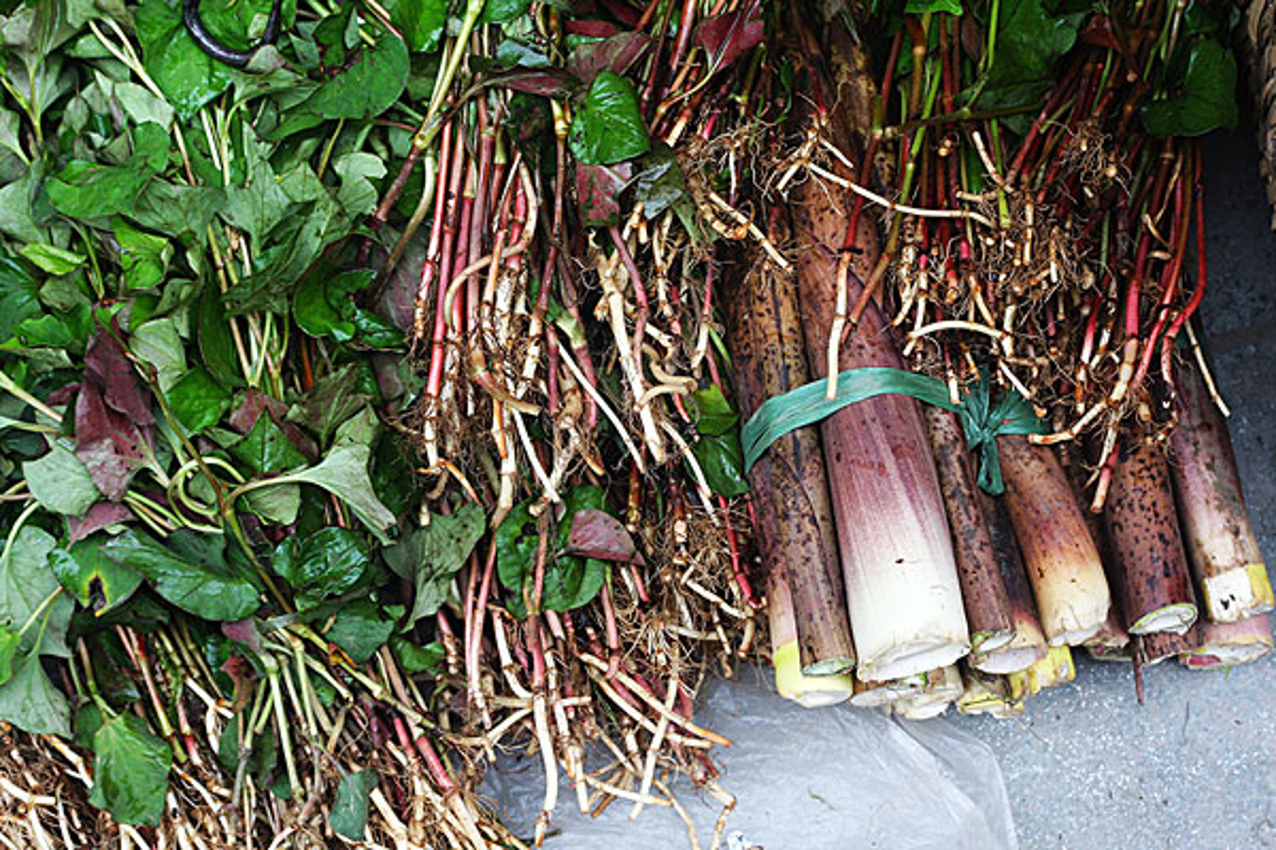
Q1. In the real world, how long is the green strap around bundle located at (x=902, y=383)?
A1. About 12.3cm

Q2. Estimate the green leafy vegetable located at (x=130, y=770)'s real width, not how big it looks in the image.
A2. About 3.3cm

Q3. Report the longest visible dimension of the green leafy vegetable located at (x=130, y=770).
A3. About 4.6cm

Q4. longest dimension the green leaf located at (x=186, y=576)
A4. About 6.6cm

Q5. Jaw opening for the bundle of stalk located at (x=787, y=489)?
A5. About 3.1cm

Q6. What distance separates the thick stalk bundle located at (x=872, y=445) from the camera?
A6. About 64.2cm

